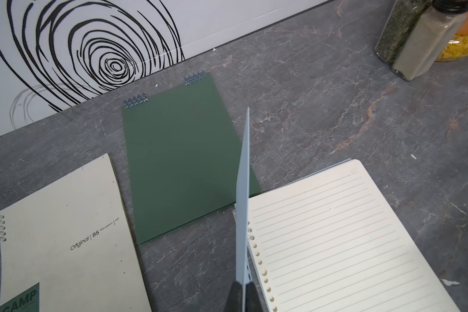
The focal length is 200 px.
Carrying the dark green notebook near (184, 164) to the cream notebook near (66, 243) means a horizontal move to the left in the frame.
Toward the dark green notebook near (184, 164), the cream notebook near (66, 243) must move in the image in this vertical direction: up.
